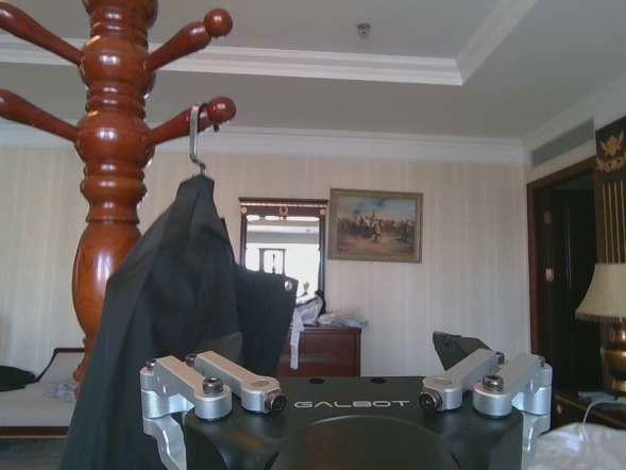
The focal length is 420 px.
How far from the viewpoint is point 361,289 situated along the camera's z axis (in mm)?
3582

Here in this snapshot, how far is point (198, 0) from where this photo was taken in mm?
2167

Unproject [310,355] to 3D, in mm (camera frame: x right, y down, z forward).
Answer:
(-14, 872, 3002)

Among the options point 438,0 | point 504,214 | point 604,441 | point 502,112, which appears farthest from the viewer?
point 504,214

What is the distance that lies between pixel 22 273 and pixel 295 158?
2461mm

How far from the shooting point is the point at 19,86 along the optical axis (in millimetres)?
2935

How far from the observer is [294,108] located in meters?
3.235

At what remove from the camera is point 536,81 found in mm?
2721

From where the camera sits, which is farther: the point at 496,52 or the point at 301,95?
the point at 301,95

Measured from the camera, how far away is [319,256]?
11.625ft

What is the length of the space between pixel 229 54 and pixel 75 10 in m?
0.849

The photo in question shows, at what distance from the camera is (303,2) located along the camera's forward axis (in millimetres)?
2170

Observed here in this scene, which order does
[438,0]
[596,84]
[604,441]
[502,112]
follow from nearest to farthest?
[604,441] < [438,0] < [596,84] < [502,112]

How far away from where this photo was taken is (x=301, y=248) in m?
3.540

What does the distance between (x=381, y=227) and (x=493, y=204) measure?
105.5 centimetres

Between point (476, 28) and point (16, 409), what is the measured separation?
3.621 metres

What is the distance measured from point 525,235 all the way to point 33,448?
165.78 inches

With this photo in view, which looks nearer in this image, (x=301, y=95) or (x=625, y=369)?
(x=625, y=369)

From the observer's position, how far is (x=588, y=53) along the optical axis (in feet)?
7.817

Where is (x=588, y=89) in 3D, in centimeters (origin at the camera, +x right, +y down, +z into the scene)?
(187.5, -98.8, 283.1)

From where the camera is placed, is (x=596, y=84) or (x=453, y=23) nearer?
(x=453, y=23)

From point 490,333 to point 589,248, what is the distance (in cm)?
107.4

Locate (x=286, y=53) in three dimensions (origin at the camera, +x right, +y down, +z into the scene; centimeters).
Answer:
(-16.6, -114.2, 265.9)
